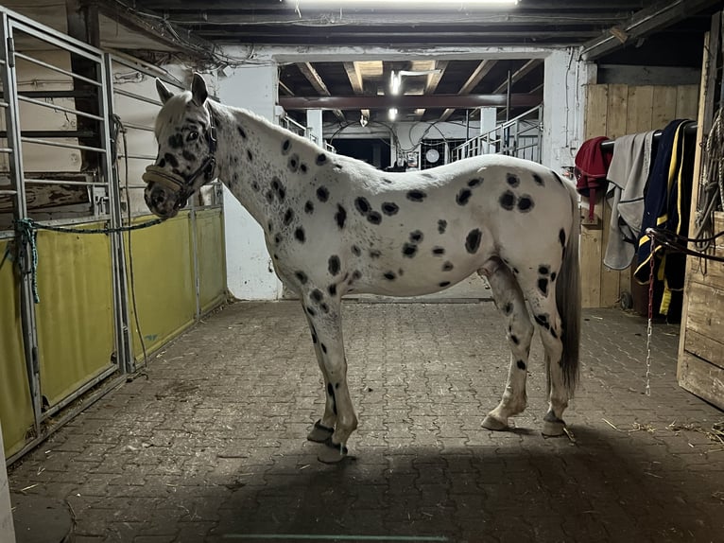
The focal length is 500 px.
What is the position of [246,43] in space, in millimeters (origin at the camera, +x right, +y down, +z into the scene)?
(-1255, -2475, 5453)

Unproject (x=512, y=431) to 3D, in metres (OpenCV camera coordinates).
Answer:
(0.78, 0.83, 2.59)

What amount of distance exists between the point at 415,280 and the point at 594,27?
4.07 m

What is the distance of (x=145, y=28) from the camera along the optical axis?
4262 mm

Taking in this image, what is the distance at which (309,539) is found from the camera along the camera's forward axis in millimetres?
1778

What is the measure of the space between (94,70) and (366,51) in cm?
306

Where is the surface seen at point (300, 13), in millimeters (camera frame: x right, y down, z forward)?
(-534, -2223, 4340)

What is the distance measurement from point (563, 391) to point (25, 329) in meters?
2.69

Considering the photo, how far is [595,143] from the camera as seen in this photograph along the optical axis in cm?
504

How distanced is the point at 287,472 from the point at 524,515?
3.29 feet

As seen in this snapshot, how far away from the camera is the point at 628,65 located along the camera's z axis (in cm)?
547

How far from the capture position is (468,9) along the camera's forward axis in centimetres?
418

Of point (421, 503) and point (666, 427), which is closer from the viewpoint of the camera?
point (421, 503)

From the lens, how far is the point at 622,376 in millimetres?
3406

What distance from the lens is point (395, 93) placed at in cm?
813

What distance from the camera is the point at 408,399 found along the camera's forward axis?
304 cm

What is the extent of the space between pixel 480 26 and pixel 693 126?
2.22m

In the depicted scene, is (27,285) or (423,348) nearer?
(27,285)

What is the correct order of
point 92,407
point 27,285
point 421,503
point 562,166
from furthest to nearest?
point 562,166, point 92,407, point 27,285, point 421,503

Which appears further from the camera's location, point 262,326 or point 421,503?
point 262,326

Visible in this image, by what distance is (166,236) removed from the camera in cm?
427

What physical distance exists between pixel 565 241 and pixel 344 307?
3386 mm

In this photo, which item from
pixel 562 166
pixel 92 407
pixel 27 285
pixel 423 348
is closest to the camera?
pixel 27 285
